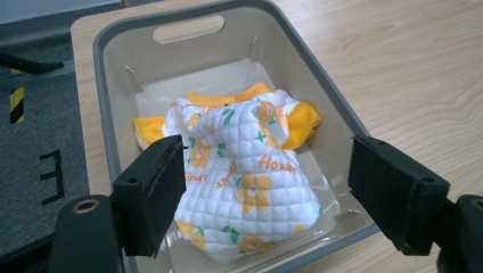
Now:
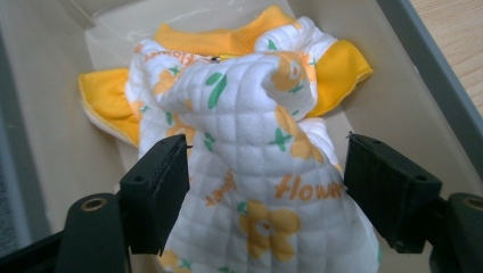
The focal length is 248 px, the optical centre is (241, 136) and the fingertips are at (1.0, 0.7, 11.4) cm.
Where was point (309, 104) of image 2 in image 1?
[281, 135]
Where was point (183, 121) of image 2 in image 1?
[204, 142]
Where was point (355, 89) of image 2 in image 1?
[313, 132]
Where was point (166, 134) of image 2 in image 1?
[190, 155]
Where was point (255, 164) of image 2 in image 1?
[247, 150]
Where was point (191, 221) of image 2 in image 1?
[207, 198]
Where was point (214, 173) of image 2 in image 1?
[223, 169]
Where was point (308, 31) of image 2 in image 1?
[282, 97]
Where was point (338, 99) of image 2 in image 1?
[303, 138]
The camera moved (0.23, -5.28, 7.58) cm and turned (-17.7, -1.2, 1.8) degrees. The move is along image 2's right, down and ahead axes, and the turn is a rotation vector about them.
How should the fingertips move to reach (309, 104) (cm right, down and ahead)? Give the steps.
Same point in image 1: (281, 135)
Lens distortion: small
Corrected for the turn = (281, 135) rotated by (17.7, 1.2, -1.8) degrees = (287, 54)
Shift in y = 54 - 104 = -50 px
Pixels from centre = 54 - 136 = -82 px
Depth = (focal length * move down - pixels from centre * move ahead) / shift = (248 * (-5.28) - (-82) * 7.58) / (-50) = (-1309.44 - (-621.56)) / (-50) = -687.88 / (-50) = 13.8 cm
Right of the camera = (x - centre x) * depth / focal length = (309 - 241) * 13.8 / 248 = 3.8 cm
Down from the camera = (y - centre y) * depth / focal length = (104 - 136) * 13.8 / 248 = -1.8 cm
From the fingertips = (right, down, depth) - fingertips = (3.8, -1.8, 13.8) - (1.0, 0.7, 11.4) = (2.8, -2.5, 2.4) cm
Between the fingers? no
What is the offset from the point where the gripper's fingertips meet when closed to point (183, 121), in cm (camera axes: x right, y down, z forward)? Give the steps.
Same point in image 1: (204, 142)
Lens distortion: small
Corrected for the turn = (204, 142) rotated by (17.7, 1.2, -1.8) degrees = (207, 65)
Shift in y = 65 - 121 = -56 px
Pixels from centre = 65 - 136 = -71 px
Depth = (focal length * move down - pixels from centre * move ahead) / shift = (248 * (-5.28) - (-71) * 7.58) / (-56) = (-1309.44 - (-538.18)) / (-56) = -771.26 / (-56) = 13.8 cm
Right of the camera = (x - centre x) * depth / focal length = (183 - 241) * 13.8 / 248 = -3.2 cm
Down from the camera = (y - centre y) * depth / focal length = (121 - 136) * 13.8 / 248 = -0.8 cm
From the fingertips = (right, down, depth) - fingertips = (-3.2, -0.8, 13.8) - (1.0, 0.7, 11.4) = (-4.2, -1.5, 2.4) cm
Between the fingers? no
